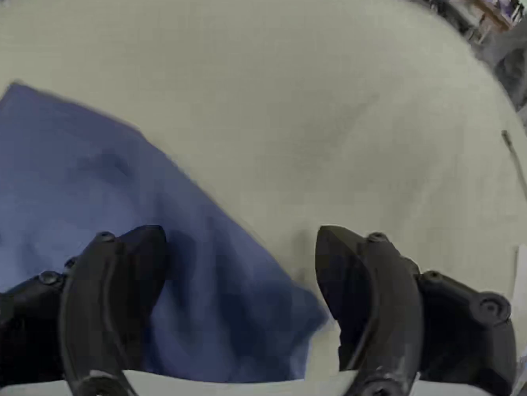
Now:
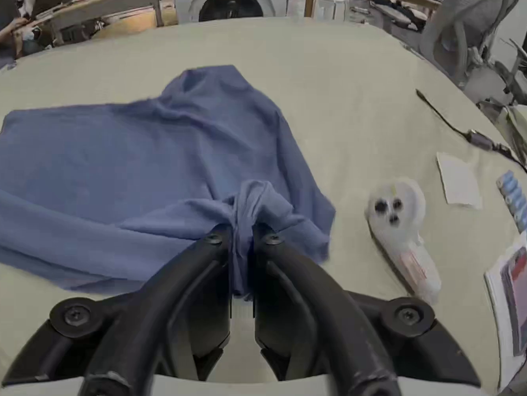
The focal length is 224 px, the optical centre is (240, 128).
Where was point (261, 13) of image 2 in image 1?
out of view
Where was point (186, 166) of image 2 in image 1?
hidden
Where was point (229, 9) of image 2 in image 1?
out of view
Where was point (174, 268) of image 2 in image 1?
on the gripper
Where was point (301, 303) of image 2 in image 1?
on the gripper
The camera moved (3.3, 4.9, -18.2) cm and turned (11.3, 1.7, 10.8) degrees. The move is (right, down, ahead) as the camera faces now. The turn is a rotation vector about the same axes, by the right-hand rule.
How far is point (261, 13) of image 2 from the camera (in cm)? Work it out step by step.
Match in image 1: out of view, so can't triangulate
Depth ≈ 110.0 cm
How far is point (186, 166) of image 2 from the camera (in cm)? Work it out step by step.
Match in image 1: hidden, so can't triangulate
Depth ≈ 26.3 cm
